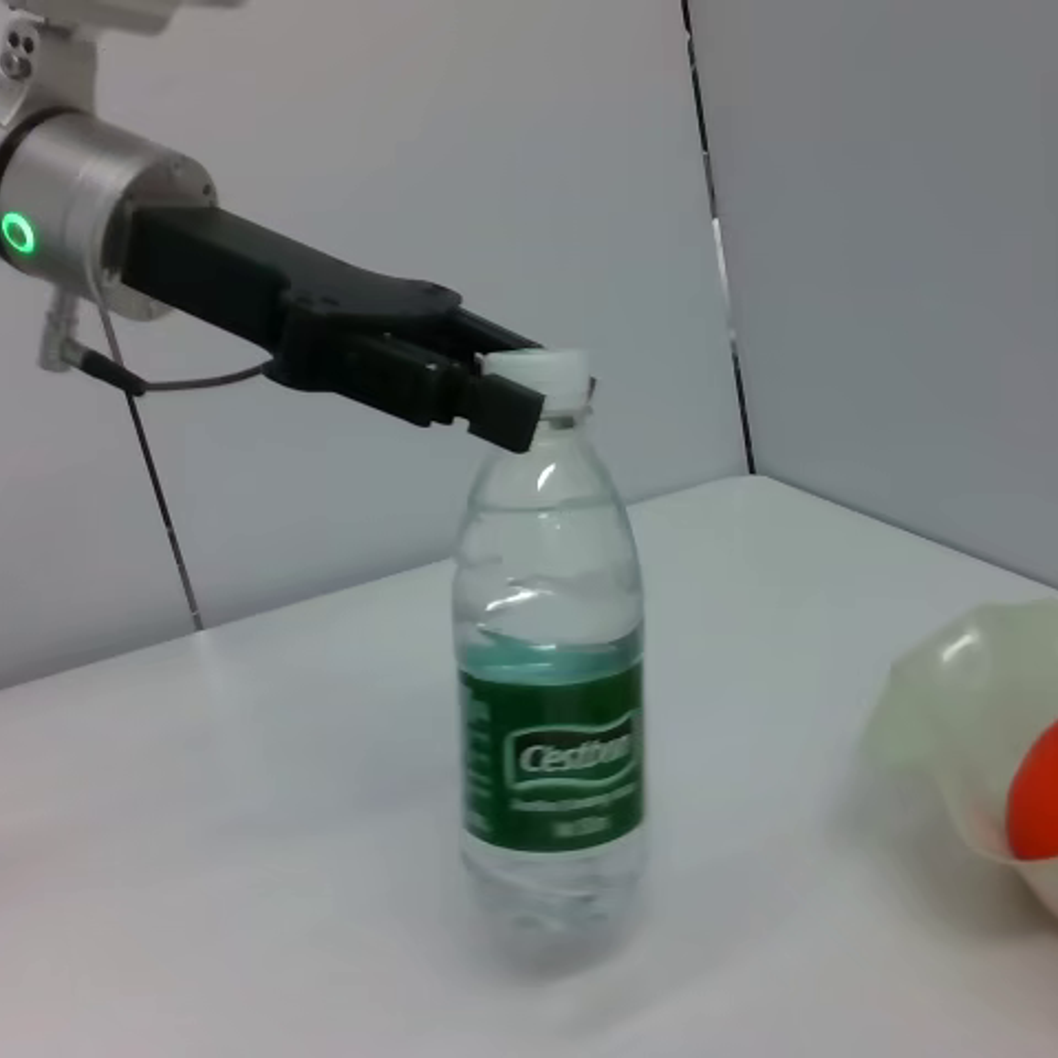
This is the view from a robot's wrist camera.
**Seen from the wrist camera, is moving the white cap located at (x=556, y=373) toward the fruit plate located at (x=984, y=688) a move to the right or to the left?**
Right

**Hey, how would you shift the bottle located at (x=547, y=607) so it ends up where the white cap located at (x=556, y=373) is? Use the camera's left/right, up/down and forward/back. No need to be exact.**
0 in to the right; 3 in up; 0 in forward

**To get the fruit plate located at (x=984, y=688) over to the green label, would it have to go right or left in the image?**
Left

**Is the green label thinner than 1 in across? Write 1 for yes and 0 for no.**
0

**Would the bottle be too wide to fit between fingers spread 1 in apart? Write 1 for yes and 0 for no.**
1

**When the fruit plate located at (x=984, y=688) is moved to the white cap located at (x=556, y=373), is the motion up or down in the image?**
Up

